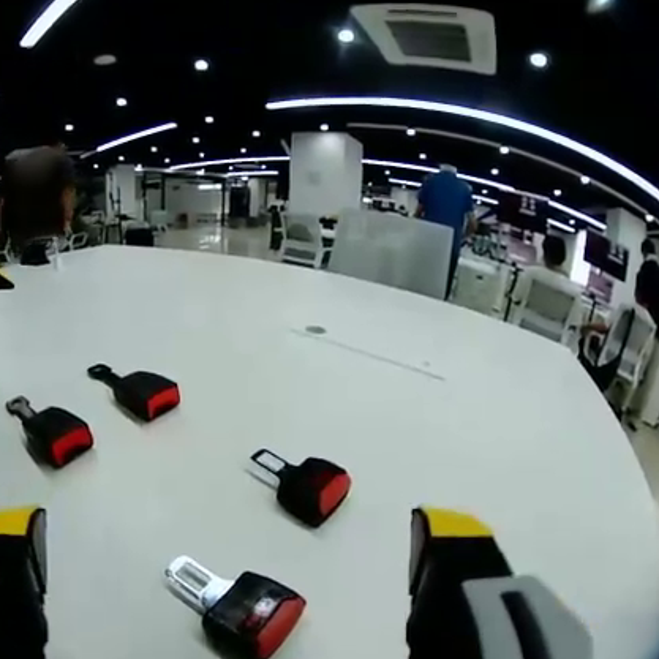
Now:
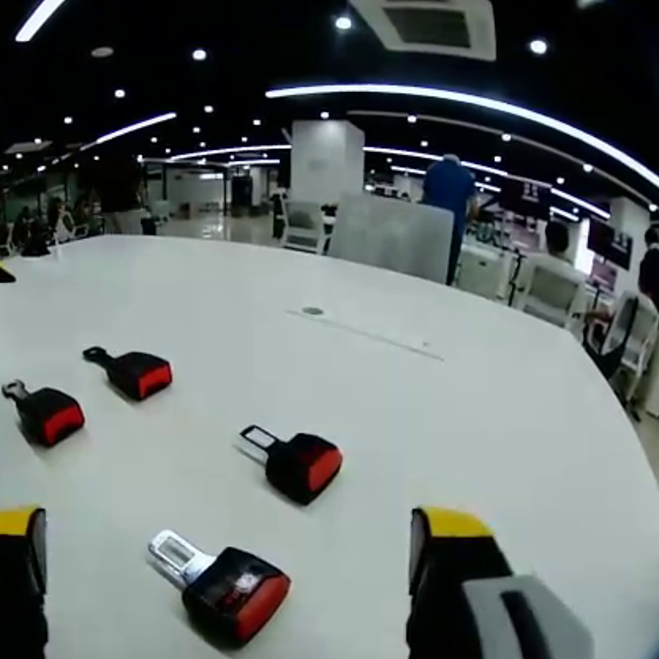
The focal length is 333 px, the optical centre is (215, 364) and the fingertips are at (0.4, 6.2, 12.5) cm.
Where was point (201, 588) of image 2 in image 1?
[220, 612]
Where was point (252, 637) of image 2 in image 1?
[269, 657]
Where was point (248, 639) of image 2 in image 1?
[266, 658]
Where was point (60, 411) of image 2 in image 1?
[69, 432]
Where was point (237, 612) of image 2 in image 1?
[257, 634]
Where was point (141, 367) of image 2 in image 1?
[149, 388]
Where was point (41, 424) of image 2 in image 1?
[49, 445]
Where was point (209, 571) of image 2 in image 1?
[227, 595]
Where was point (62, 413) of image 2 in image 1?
[70, 434]
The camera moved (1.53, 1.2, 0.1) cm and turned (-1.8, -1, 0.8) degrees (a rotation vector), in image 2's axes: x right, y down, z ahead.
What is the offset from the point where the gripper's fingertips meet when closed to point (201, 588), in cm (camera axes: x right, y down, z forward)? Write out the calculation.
Same point in image 1: (220, 612)
Lens distortion: too large to triangulate
Estimated depth ≈ 14.8 cm
Right of the camera ≈ -0.8 cm
Down from the camera ≈ 11.9 cm
From the fingertips = (right, down, depth) - fingertips = (-0.8, 11.9, 14.8) - (0.4, 6.2, 12.5) = (-1.2, 5.7, 2.3) cm
If I closed now, would that point be between the fingertips? no
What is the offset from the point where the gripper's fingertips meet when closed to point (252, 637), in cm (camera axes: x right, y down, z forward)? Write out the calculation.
Same point in image 1: (269, 657)
Lens distortion: too large to triangulate
Estimated depth ≈ 13.6 cm
Right of the camera ≈ 2.0 cm
Down from the camera ≈ 15.0 cm
From the fingertips = (right, down, depth) - fingertips = (2.0, 15.0, 13.6) - (0.4, 6.2, 12.5) = (1.6, 8.8, 1.1) cm
If I closed now, would that point be between the fingertips? no
